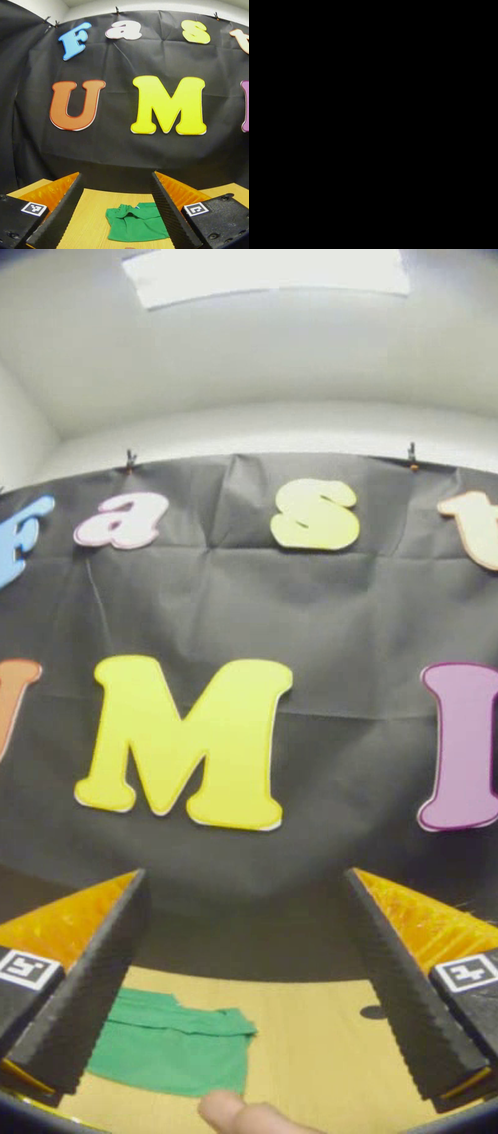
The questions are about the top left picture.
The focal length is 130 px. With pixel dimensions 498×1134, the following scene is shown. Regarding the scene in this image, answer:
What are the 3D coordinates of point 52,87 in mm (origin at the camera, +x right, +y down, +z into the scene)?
(-377, -216, 580)

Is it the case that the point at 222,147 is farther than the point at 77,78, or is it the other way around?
the point at 77,78

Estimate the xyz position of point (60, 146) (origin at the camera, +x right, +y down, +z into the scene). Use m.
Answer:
(-0.301, 0.116, 0.547)

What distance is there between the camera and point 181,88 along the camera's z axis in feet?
1.632

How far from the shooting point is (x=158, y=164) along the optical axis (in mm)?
492

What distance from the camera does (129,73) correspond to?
53.9 centimetres

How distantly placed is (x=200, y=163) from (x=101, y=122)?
18.61 inches

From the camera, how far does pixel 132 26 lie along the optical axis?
54.6 centimetres

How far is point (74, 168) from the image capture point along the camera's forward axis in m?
0.533

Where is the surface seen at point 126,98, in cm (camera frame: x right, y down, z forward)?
(0.9, -12.3, 53.7)

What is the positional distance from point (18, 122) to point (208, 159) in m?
0.966

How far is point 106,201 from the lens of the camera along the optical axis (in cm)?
46.7

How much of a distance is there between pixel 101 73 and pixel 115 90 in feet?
0.424

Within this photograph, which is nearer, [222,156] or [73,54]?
[222,156]

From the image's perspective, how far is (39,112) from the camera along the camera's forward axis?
1.846 ft

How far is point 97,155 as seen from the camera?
52.5cm

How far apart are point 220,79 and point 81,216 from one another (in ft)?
2.875

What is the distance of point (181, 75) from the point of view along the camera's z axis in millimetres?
500

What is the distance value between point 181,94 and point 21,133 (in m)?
0.828

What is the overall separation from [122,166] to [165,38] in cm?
74.9
